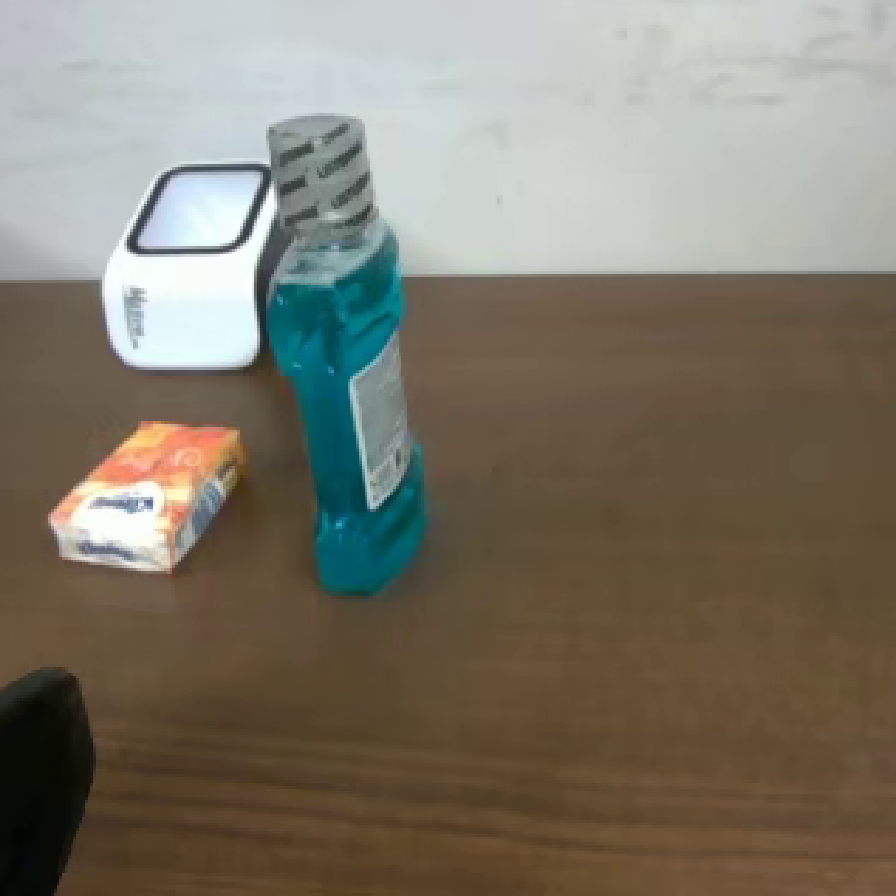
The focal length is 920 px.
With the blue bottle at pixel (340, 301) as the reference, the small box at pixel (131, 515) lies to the left in the picture.
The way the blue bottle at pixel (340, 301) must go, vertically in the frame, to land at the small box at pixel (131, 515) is down.
